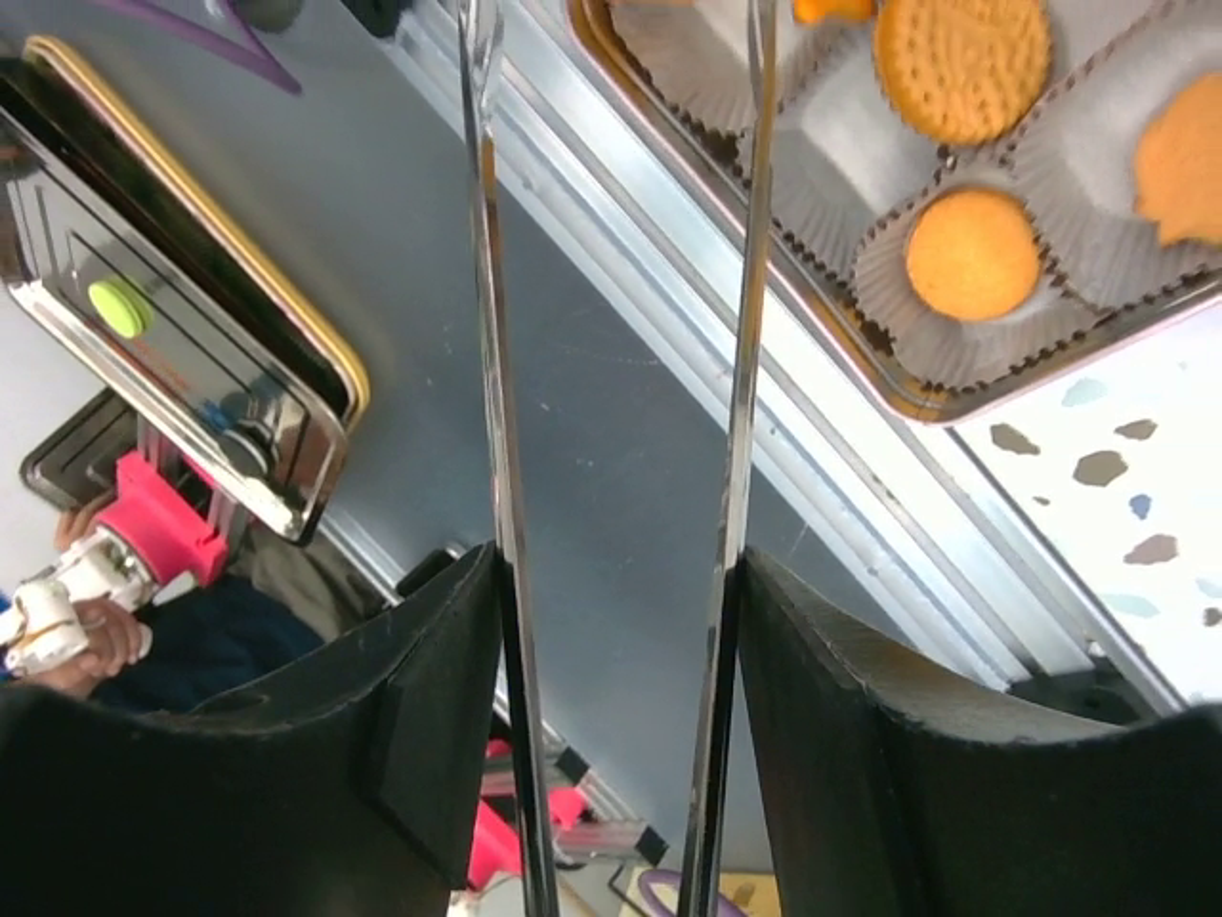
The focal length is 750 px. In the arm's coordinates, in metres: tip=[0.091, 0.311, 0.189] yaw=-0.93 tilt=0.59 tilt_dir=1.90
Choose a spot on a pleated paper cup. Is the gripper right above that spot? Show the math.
Pleated paper cup: pixel (1075, 144)
Where the gripper would land: (872, 272)
Error right in the image ≈ 0.044 m
Error up in the image ≈ 0.044 m
Image right, in the arm's axes = (cos(yaw), sin(yaw)) = (cos(-0.93), sin(-0.93)) = (0.598, -0.802)
Image up, in the arm's axes = (-sin(yaw), cos(yaw)) = (0.802, 0.598)
Move = error right * image right + error up * image up = 0.044 * (0.598, -0.802) + 0.044 * (0.802, 0.598) = (0.062, -0.009) m
Goal = tip + move = (0.091, 0.311) + (0.062, -0.009) = (0.153, 0.302) m
Length of the move = sqrt(0.062^2 + (-0.009)^2) = 0.063 m
Lined up (within 0.02 m)? 0.063 >= 0.02, so no
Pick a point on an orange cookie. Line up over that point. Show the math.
Orange cookie: pixel (961, 65)
Where the gripper would land: (872, 272)
Error right in the image ≈ 0.013 m
Error up in the image ≈ 0.065 m
Image right, in the arm's axes = (cos(yaw), sin(yaw)) = (cos(-0.93), sin(-0.93)) = (0.598, -0.802)
Image up, in the arm's axes = (-sin(yaw), cos(yaw)) = (0.802, 0.598)
Move = error right * image right + error up * image up = 0.013 * (0.598, -0.802) + 0.065 * (0.802, 0.598) = (0.060, 0.028) m
Goal = tip + move = (0.091, 0.311) + (0.060, 0.028) = (0.151, 0.339) m
Length of the move = sqrt(0.060^2 + 0.028^2) = 0.066 m
Lined up before the move (within 0.02 m)? 0.066 >= 0.02, so no
